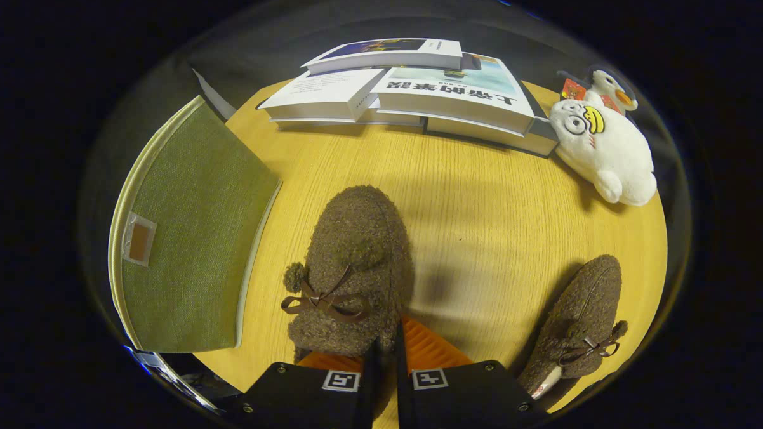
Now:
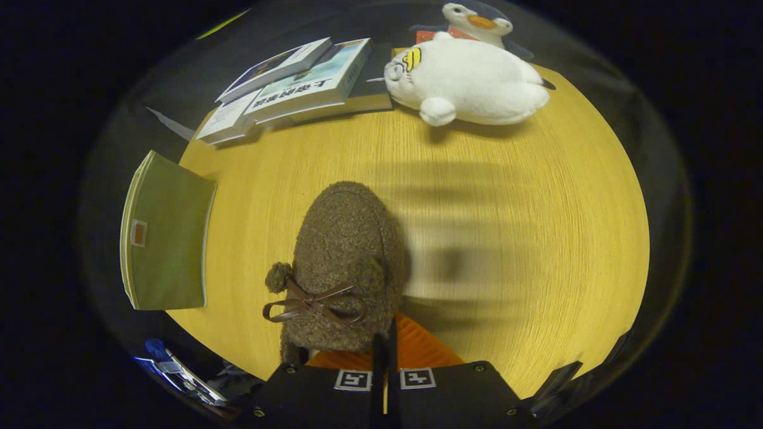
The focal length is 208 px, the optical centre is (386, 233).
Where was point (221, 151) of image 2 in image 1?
[290, 135]
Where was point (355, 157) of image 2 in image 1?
[523, 205]
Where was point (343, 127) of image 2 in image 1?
[499, 159]
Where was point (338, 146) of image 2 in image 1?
[500, 184]
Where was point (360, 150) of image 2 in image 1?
[527, 198]
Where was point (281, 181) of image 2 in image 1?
[419, 210]
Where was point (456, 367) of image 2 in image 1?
on the gripper
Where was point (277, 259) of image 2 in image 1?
hidden
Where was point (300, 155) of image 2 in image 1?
[447, 179]
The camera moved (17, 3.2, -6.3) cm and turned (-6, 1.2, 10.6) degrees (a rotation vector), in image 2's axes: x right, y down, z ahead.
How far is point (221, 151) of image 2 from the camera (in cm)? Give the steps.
Match in image 1: (290, 135)
Lens distortion: too large to triangulate
Estimated depth ≈ 32.2 cm
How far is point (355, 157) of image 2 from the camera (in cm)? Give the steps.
Match in image 1: (523, 205)
Lens distortion: too large to triangulate
Estimated depth ≈ 24.4 cm
